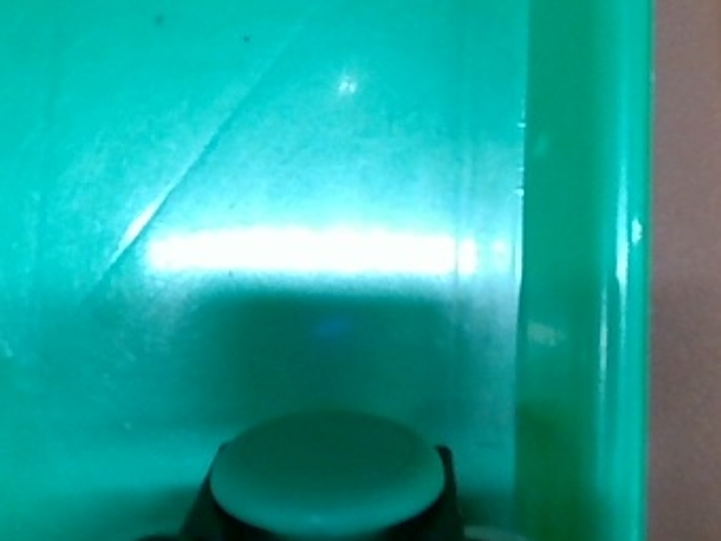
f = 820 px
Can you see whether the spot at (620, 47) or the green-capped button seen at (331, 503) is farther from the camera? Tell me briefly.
The spot at (620, 47) is the farther one.
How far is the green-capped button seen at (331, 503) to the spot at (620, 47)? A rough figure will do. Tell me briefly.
10 centimeters
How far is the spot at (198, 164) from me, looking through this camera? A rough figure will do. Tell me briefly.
18 centimeters.
